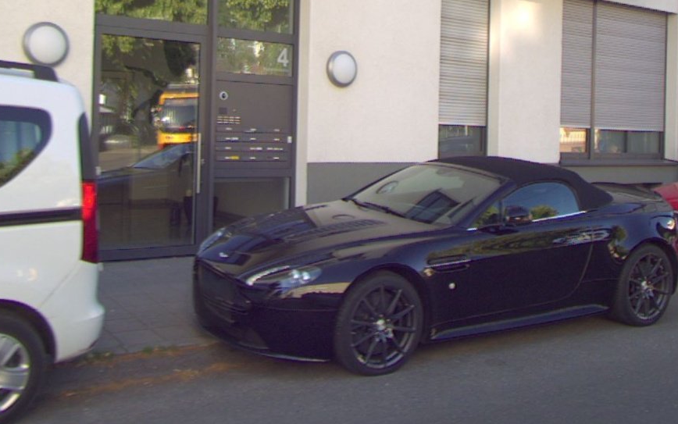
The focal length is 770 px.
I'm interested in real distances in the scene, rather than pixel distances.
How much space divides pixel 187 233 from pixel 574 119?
6.35 meters

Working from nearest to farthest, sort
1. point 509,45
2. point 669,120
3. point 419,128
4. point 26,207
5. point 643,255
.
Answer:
point 26,207, point 643,255, point 419,128, point 509,45, point 669,120

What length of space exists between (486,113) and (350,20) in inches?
102

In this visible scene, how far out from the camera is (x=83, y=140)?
420 centimetres

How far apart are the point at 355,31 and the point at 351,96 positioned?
0.73m

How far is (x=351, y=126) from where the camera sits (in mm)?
8989

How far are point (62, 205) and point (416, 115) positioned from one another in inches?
240

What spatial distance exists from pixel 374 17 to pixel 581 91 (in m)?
4.22

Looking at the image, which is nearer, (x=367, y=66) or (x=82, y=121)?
(x=82, y=121)

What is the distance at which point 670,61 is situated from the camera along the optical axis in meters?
12.6

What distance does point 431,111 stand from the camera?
9632mm

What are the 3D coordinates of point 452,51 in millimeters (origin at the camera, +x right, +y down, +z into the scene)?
(1506, -2046, 10008)

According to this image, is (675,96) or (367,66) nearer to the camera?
(367,66)

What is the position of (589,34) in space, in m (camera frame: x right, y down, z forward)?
(3.83, -2.60, 11.57)

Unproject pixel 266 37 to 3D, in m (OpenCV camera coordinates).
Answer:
(-1.00, -2.32, 10.46)

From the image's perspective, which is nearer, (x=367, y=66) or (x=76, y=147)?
(x=76, y=147)

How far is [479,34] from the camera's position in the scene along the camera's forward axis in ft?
33.9

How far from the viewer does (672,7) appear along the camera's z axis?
12505mm

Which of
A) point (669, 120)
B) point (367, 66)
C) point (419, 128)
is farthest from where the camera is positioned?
point (669, 120)

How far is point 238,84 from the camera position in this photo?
830cm

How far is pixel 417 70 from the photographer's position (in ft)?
31.1

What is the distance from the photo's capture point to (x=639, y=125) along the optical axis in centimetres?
1311

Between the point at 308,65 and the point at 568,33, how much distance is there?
480 cm
